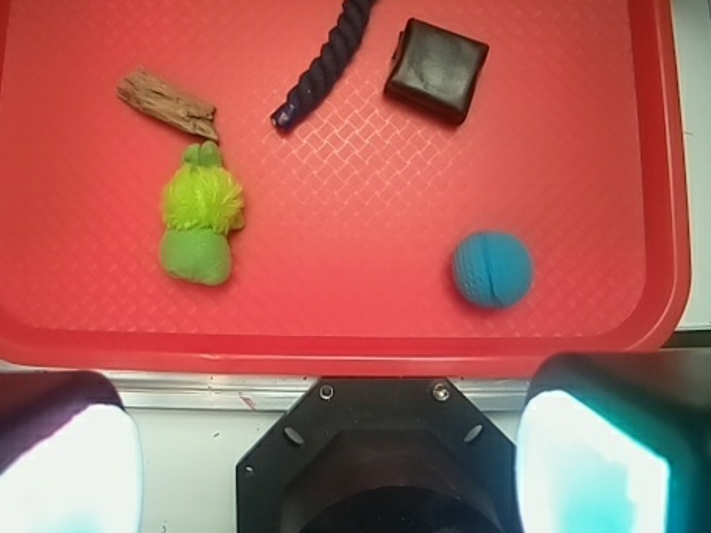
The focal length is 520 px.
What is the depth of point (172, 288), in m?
0.279
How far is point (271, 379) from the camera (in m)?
0.271
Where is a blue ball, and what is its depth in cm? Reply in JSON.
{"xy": [491, 268], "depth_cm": 25.5}
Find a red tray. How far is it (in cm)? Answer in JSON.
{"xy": [303, 341], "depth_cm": 27.2}
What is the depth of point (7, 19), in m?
0.291
